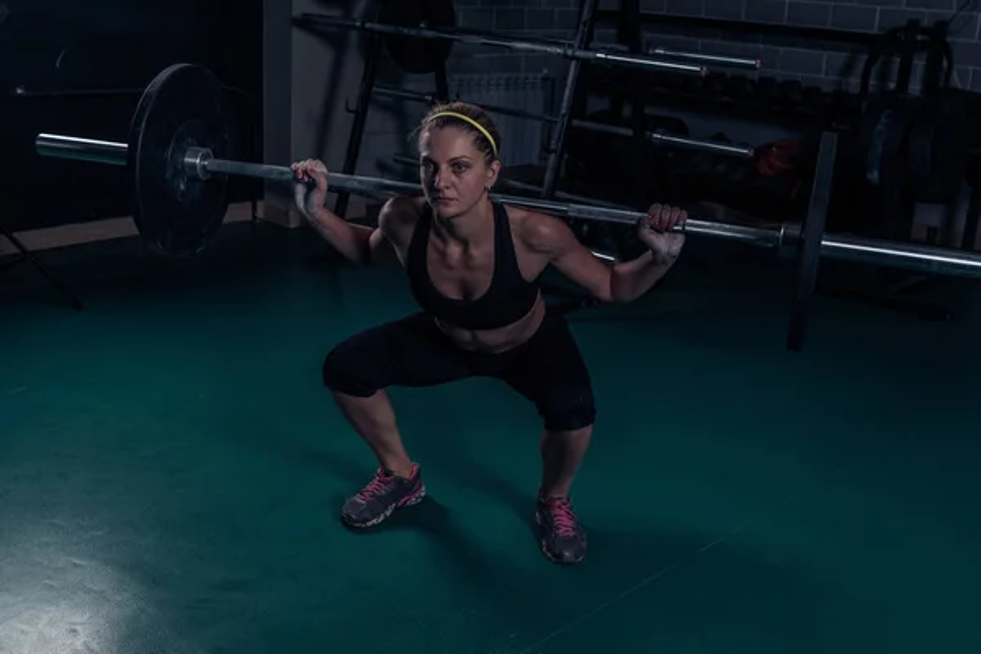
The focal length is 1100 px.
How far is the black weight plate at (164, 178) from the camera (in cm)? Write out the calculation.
Edges: (185, 63), (172, 256)
Physical size ≈ 38.4 cm
Size in pixels = sqrt((185 - 172)^2 + (256 - 63)^2) = 193 px
Distance from the camera = focal length * physical size / size in pixels = 1100 * 38.4 / 193 = 218.9 cm
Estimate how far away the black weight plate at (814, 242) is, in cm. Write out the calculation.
Edges: (830, 132), (792, 351)
Physical size ≈ 30.7 cm
Size in pixels = sqrt((830 - 792)^2 + (351 - 132)^2) = 222 px
Distance from the camera = focal length * physical size / size in pixels = 1100 * 30.7 / 222 = 152.1 cm
